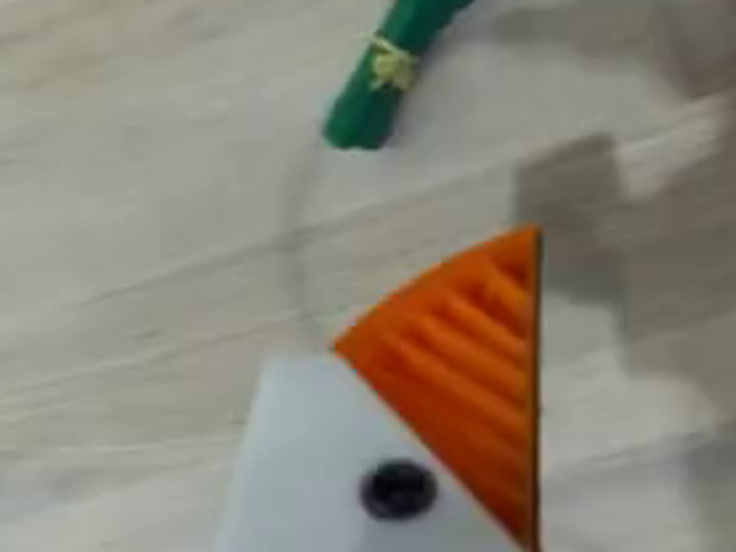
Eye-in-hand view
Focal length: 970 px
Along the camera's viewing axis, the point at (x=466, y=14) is 42.4 cm out.
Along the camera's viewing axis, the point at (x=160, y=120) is 46.9 cm out.
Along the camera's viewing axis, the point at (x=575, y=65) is 41.1 cm out.
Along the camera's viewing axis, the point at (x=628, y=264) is 40.7 cm out.
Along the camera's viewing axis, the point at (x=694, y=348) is 40.0 cm out.
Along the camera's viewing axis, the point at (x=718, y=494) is 39.9 cm out.
